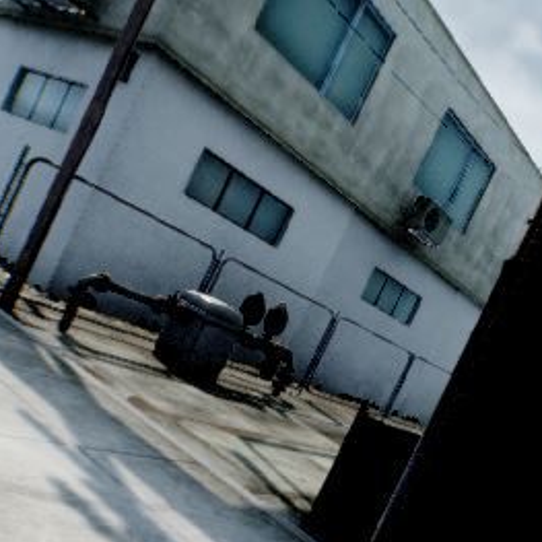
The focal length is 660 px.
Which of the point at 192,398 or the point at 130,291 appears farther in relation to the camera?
the point at 130,291

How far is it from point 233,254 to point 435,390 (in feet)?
36.0

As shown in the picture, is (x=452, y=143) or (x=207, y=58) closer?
(x=207, y=58)

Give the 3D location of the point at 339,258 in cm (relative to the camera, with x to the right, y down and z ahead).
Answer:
(187, -27, 1786)

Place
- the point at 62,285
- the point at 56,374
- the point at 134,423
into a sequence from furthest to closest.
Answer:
the point at 62,285 > the point at 56,374 > the point at 134,423

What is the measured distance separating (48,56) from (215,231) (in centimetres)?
486

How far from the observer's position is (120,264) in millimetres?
13982

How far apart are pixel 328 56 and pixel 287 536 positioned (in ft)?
41.7

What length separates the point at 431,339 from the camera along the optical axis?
21.9 meters

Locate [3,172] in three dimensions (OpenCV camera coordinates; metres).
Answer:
(-5.31, -1.83, 15.68)

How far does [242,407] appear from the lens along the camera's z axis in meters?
10.8

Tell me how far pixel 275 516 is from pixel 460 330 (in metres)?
18.4

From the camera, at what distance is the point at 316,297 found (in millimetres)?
17710

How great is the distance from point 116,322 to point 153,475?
8683 mm

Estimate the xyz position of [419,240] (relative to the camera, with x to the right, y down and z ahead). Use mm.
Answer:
(4438, -886, 19605)

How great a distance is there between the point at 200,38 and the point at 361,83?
458cm

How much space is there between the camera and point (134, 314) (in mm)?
14456

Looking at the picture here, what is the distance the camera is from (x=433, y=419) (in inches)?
192

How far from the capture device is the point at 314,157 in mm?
16182

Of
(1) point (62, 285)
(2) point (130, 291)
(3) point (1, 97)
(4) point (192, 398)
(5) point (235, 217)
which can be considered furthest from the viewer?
(3) point (1, 97)

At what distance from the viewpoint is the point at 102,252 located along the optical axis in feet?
44.9

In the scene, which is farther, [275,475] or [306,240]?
[306,240]

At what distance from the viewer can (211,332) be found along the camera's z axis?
11.7 m
